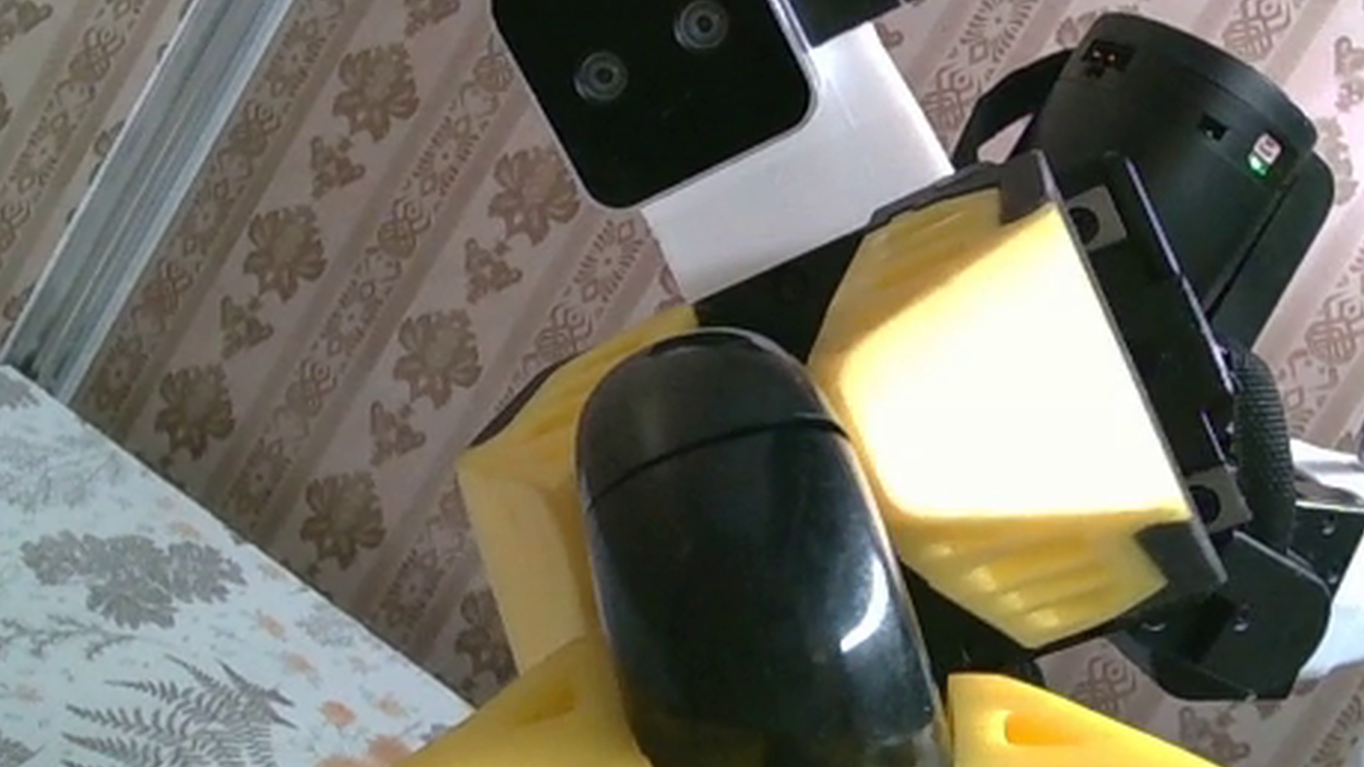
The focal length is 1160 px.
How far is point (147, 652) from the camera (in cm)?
60.3
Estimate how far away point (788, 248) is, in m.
0.18
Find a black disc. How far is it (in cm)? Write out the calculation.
Location: (735, 619)
Edge pixels: (624, 707), (914, 611)
Size in the image = sqrt((914 - 624)**2 + (707 - 611)**2) = 305 px
True size ~ 2.0 cm
Depth = focal length * true size / size in the image = 1160 * 2.0 / 305 = 7.6 cm
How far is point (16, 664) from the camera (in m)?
0.54
